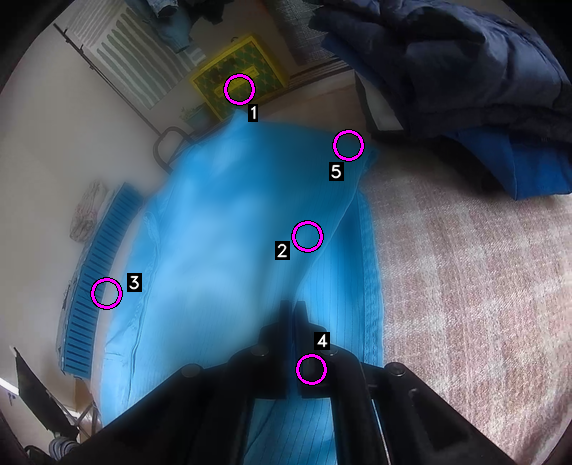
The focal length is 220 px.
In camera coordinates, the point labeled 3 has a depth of 0.51 meters.
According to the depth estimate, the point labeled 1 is 0.70 meters from the camera.
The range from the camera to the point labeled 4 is 0.08 meters.
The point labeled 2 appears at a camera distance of 0.17 meters.
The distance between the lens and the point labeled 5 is 0.20 meters.
